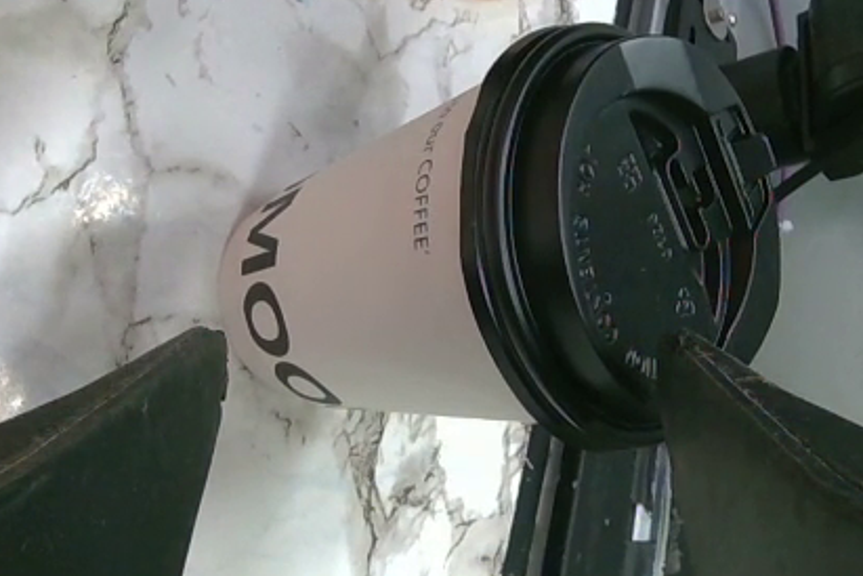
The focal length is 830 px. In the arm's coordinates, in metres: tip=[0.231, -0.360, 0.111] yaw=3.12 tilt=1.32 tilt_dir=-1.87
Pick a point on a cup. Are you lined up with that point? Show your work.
Cup: pixel (498, 263)
Spot straight below the gripper: (174, 401)
Gap right in the picture ≈ 0.001 m
Gap up in the picture ≈ 0.013 m
Picture right, in the arm's axes = (cos(yaw), sin(yaw)) = (cos(3.12), sin(3.12)) = (-1.000, 0.022)
Picture up, in the arm's axes = (-sin(yaw), cos(yaw)) = (-0.022, -1.000)
Move = gap right · picture right + gap up · picture up = 0.001 · (-1.000, 0.022) + 0.013 · (-0.022, -1.000) = (-0.001, -0.013) m
Target = tip + move = (0.231, -0.360) + (-0.001, -0.013) = (0.230, -0.373) m
Distance to move = √((-0.001)² + (-0.013)²) = 0.013 m
Lined up (within 0.02 m)? 0.013 < 0.02, so yes
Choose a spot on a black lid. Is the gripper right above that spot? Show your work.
Black lid: pixel (620, 221)
Spot straight below the gripper: (174, 401)
Gap right in the picture ≈ 0.023 m
Gap up in the picture ≈ 0.025 m
Picture right, in the arm's axes = (cos(yaw), sin(yaw)) = (cos(3.12), sin(3.12)) = (-1.000, 0.022)
Picture up, in the arm's axes = (-sin(yaw), cos(yaw)) = (-0.022, -1.000)
Move = gap right · picture right + gap up · picture up = 0.023 · (-1.000, 0.022) + 0.025 · (-0.022, -1.000) = (-0.024, -0.024) m
Target = tip + move = (0.231, -0.360) + (-0.024, -0.024) = (0.207, -0.384) m
Distance to move = √((-0.024)² + (-0.024)²) = 0.034 m
Lined up (within 0.02 m)? 0.034 ≥ 0.02, so no
